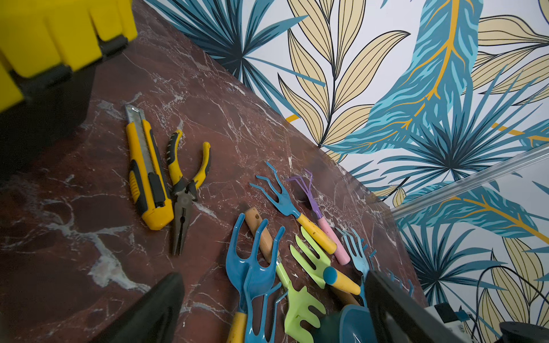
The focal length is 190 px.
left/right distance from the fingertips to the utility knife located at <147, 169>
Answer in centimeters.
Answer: Best guess: 14.8 centimetres left.
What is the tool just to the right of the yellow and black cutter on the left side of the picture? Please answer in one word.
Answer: Pliers
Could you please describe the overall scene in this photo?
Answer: A dark reddish-brown marbled surface holds a yellow and black box cutter, a pair of pliers and a group of small garden forks in blue, green and purple. Part of a yellow and black container shows at the upper left. Behind the surface is a wall with a pattern of large blue and cream leaves.
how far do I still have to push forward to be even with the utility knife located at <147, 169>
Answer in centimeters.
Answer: 14.0 centimetres or so.
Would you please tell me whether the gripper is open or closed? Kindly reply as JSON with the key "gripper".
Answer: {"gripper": "open"}
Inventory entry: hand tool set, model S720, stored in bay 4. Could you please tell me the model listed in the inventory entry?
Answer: Model S720
